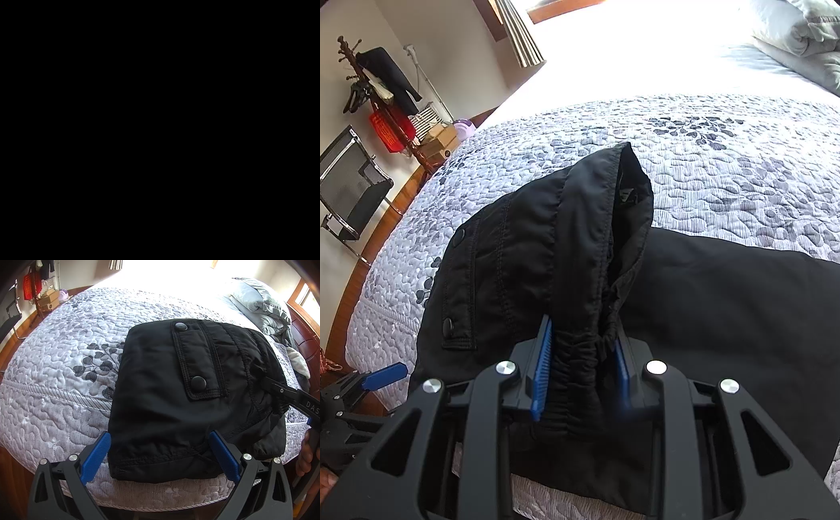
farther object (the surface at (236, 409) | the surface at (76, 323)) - the surface at (76, 323)
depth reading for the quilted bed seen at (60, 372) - 16.0 cm
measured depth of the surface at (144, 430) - 11.8 cm
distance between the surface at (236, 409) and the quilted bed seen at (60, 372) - 27.7 cm
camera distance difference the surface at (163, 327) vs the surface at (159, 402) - 6.9 cm
